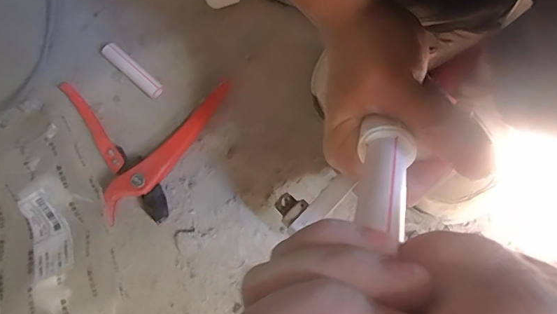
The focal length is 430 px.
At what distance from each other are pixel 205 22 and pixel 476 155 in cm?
41.5

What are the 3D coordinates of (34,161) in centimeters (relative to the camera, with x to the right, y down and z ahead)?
(-26.9, 0.5, 47.2)

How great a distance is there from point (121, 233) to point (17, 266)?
0.11 m

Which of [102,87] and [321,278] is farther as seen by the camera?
[102,87]

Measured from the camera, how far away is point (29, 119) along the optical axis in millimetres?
510

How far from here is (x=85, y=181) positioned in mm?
477

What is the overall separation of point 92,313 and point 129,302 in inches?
1.52

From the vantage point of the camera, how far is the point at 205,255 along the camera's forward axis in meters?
0.49

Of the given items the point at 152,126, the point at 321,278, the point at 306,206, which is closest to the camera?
the point at 321,278

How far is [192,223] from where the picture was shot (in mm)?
497

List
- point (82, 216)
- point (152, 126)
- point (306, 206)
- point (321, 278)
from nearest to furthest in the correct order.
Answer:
point (321, 278) < point (306, 206) < point (82, 216) < point (152, 126)

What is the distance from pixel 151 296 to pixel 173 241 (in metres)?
0.06

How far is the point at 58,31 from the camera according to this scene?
54.7 cm

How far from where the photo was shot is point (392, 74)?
215 millimetres

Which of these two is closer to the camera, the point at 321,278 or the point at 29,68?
the point at 321,278

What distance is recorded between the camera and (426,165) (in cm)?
23.3

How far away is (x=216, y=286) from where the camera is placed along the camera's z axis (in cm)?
48.3

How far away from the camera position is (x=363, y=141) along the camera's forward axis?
22.4 cm

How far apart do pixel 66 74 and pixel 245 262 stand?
1.051ft

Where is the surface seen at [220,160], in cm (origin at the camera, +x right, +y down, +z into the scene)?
(-7.0, 0.4, 51.6)

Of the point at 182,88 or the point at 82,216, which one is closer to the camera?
the point at 82,216

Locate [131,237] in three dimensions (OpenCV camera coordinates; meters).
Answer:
(-0.168, 0.092, 0.493)

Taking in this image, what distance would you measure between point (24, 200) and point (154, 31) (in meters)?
0.26
